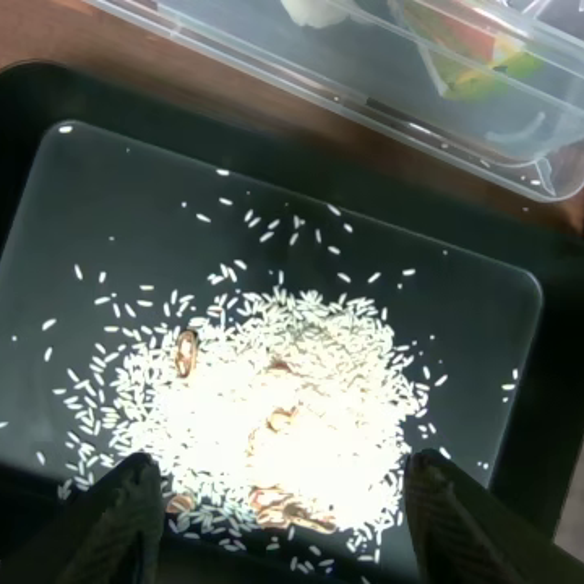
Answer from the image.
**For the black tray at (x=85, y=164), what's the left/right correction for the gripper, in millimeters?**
left: 87mm

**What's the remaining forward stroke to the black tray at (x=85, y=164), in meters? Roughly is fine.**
about 0.17m

